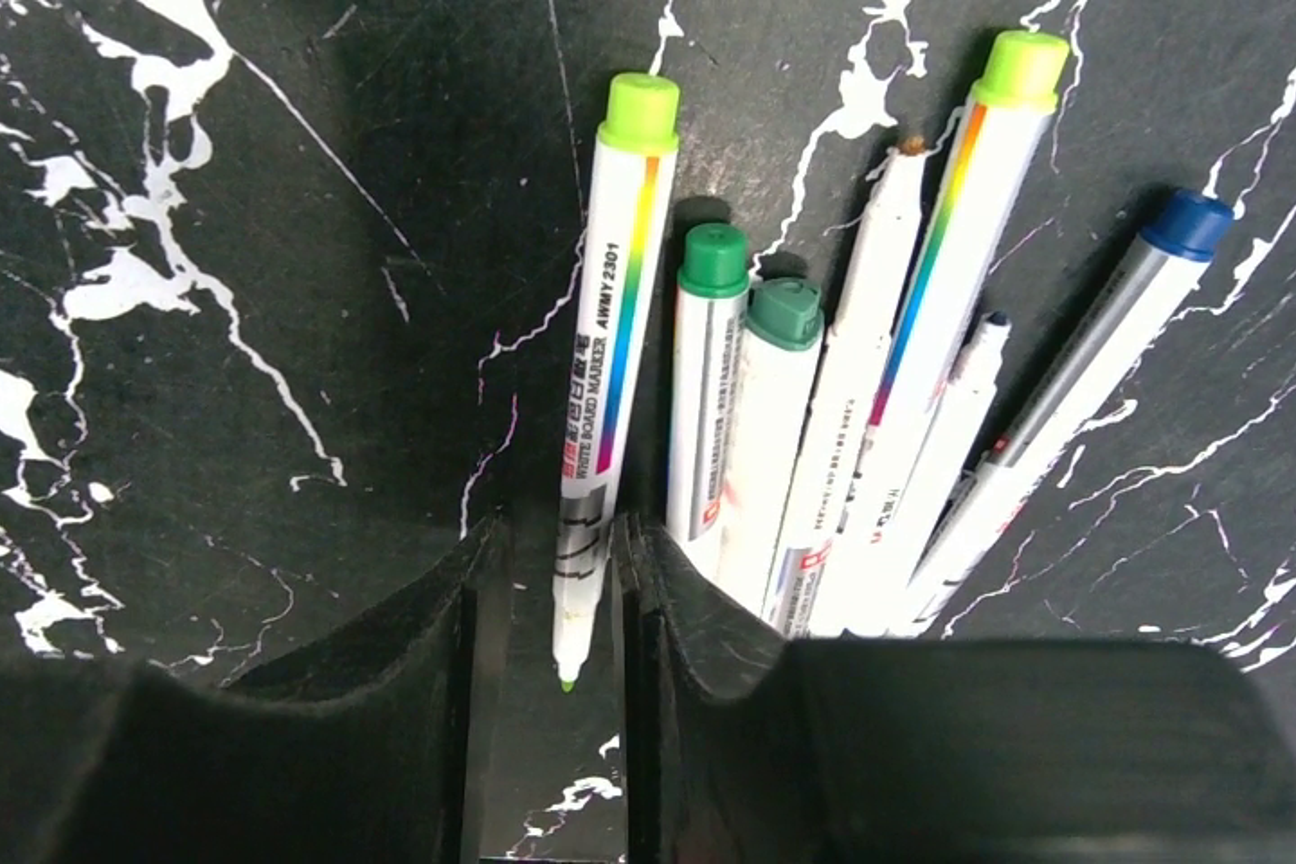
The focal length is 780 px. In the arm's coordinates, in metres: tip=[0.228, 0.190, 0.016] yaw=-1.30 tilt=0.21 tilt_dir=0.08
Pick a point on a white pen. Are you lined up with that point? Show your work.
White pen: pixel (893, 211)
Spot straight below the gripper: (562, 530)
Error right in the image ~ 0.049 m
Error up in the image ~ 0.063 m
Image right, in the arm's axes = (cos(yaw), sin(yaw)) = (cos(-1.30), sin(-1.30)) = (0.267, -0.964)
Image up, in the arm's axes = (-sin(yaw), cos(yaw)) = (0.964, 0.267)
Move = error right * image right + error up * image up = 0.049 * (0.267, -0.964) + 0.063 * (0.964, 0.267) = (0.074, -0.030) m
Goal = tip + move = (0.228, 0.190) + (0.074, -0.030) = (0.302, 0.160) m
Distance to move = sqrt(0.074**2 + (-0.030)**2) = 0.080 m
Lined up (within 0.02 m)? 0.080 >= 0.02, so no
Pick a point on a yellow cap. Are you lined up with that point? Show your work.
Yellow cap: pixel (1026, 62)
Spot straight below the gripper: (562, 530)
Error right in the image ~ 0.060 m
Error up in the image ~ 0.084 m
Image right, in the arm's axes = (cos(yaw), sin(yaw)) = (cos(-1.30), sin(-1.30)) = (0.267, -0.964)
Image up, in the arm's axes = (-sin(yaw), cos(yaw)) = (0.964, 0.267)
Move = error right * image right + error up * image up = 0.060 * (0.267, -0.964) + 0.084 * (0.964, 0.267) = (0.097, -0.035) m
Goal = tip + move = (0.228, 0.190) + (0.097, -0.035) = (0.325, 0.155) m
Distance to move = sqrt(0.097**2 + (-0.035)**2) = 0.103 m
Lined up (within 0.02 m)? 0.103 >= 0.02, so no
